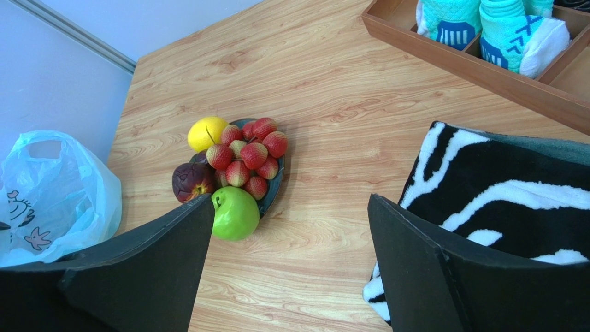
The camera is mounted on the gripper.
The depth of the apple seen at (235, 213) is 16.0 inches.
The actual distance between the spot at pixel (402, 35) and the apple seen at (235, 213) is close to 13.4 inches.
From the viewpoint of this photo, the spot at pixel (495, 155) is 12.0 inches away.
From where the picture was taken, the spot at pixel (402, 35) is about 16.5 inches away.
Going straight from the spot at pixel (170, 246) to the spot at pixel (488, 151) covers 12.9 inches.
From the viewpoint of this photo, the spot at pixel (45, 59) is 30.3 inches away.
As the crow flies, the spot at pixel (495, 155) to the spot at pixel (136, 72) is 37.6 inches.
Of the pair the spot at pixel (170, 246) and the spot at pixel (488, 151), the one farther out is the spot at pixel (488, 151).
